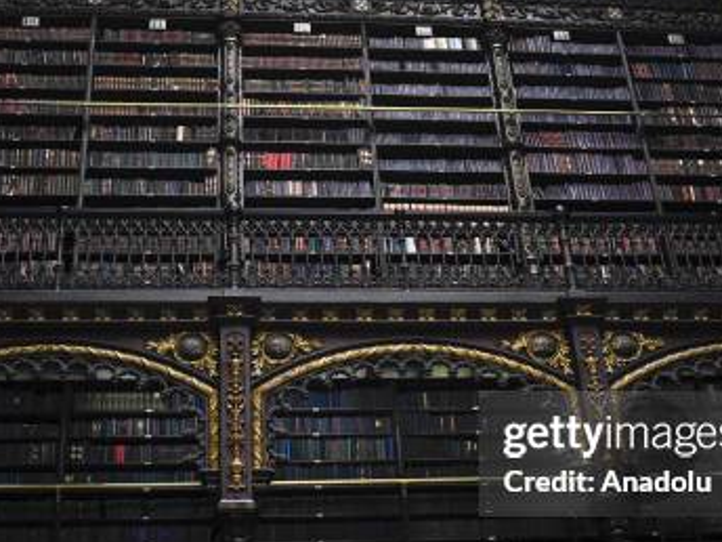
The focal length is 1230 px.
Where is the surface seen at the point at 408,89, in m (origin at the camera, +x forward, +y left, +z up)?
(8.46, -0.32, 1.24)

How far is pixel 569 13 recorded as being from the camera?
896cm

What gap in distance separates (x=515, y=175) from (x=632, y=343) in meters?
1.47

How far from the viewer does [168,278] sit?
6.97 m

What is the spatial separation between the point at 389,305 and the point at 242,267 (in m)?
0.87

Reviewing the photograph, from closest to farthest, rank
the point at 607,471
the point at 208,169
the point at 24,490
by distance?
the point at 607,471
the point at 24,490
the point at 208,169

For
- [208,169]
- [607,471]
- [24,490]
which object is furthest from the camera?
[208,169]

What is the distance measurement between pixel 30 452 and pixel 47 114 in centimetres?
237

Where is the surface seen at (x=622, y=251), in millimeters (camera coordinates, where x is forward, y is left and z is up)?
(7493, -1594, 121)

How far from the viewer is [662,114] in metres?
8.45

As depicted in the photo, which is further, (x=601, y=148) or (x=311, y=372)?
(x=601, y=148)

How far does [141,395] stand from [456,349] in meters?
1.81

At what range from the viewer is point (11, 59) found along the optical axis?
8264 mm

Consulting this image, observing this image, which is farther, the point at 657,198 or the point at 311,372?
the point at 657,198

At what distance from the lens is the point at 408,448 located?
7.00 meters

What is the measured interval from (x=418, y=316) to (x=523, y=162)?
5.26 ft

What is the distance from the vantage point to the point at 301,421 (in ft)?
23.2

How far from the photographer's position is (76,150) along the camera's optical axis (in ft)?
25.8

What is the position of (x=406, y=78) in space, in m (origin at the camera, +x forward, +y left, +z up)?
(8.52, -0.31, 1.32)

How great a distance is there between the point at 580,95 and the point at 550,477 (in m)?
4.29

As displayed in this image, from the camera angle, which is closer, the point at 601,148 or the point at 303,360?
the point at 303,360

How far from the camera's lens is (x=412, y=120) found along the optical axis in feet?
27.1

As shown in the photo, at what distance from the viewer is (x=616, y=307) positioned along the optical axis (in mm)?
7143
